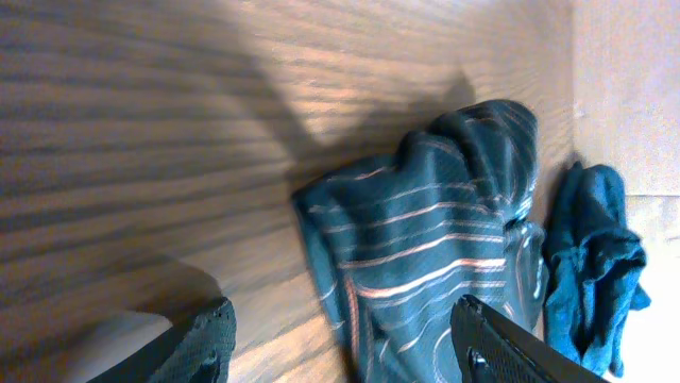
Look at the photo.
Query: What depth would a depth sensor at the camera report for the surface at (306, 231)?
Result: about 12.0 centimeters
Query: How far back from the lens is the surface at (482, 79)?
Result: about 26.3 centimeters
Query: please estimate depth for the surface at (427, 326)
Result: about 12.6 centimeters
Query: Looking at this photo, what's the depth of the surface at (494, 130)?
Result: about 16.2 centimeters
